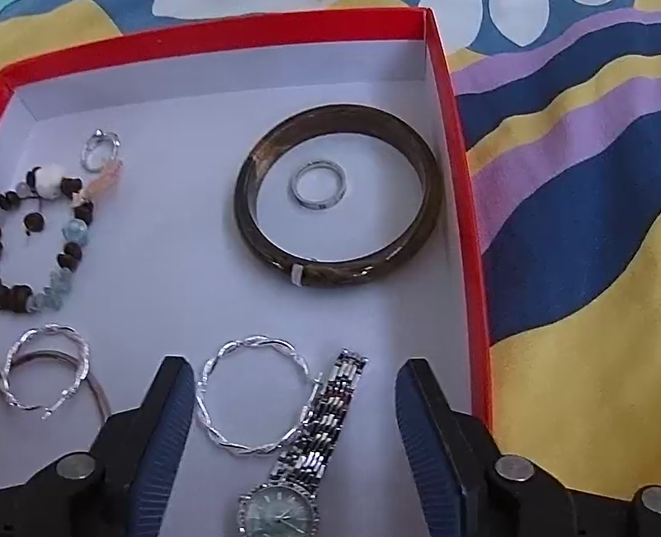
Find the red box and give the pixel.
=> (474,256)
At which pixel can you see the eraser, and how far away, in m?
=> I don't see any eraser in this image.
Let me know the depth of the silver watch. I need it in m.
=> I'd estimate 0.146 meters.
